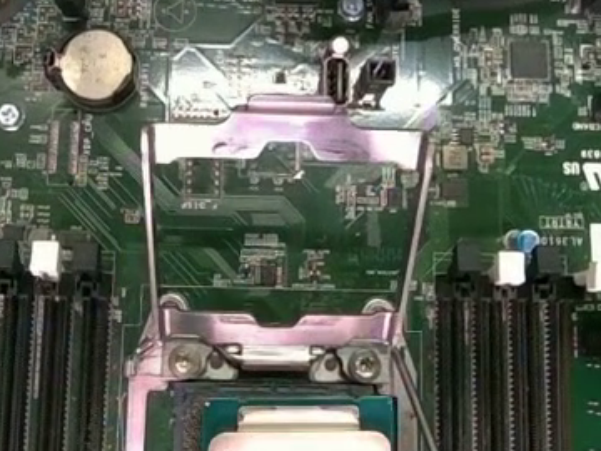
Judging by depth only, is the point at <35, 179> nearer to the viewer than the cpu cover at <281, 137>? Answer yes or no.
No
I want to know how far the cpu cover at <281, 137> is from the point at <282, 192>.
Approximately 45 millimeters
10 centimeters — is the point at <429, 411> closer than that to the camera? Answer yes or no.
No
